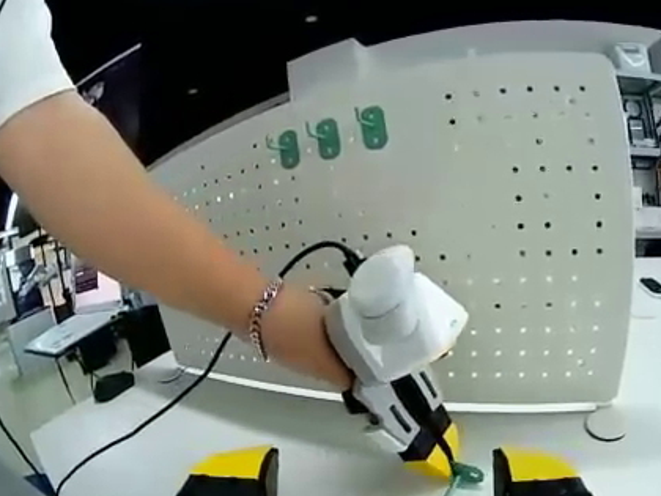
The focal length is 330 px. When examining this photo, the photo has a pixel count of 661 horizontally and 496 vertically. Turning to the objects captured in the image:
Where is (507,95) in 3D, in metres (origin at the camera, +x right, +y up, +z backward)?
(0.154, 0.147, -0.252)

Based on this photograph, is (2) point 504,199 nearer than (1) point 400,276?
No

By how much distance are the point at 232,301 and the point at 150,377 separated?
519 mm

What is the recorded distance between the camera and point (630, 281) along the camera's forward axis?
0.22m

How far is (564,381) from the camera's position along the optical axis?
262 mm

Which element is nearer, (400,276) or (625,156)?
(400,276)

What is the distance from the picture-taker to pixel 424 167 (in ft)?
0.99

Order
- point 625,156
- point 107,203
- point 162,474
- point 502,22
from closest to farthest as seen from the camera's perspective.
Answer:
point 107,203 → point 625,156 → point 162,474 → point 502,22

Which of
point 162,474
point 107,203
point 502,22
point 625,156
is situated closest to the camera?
point 107,203

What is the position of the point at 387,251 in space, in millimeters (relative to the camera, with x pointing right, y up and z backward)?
(35, -2, -200)

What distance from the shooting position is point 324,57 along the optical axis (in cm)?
278.9

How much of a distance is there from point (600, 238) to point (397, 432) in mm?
248

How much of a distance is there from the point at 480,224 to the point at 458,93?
12.8 cm

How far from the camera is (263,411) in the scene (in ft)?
1.33

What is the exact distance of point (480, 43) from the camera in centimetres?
226.3

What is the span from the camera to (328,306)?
0.23m

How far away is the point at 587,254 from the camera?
0.24 meters

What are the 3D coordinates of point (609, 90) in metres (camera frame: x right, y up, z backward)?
(0.243, 0.161, -0.200)

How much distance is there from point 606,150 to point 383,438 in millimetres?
313

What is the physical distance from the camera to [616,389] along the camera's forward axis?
9.09 inches

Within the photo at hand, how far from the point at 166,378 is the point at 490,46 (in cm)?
306.9

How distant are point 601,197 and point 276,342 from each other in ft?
0.99

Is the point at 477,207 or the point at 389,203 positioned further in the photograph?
the point at 389,203
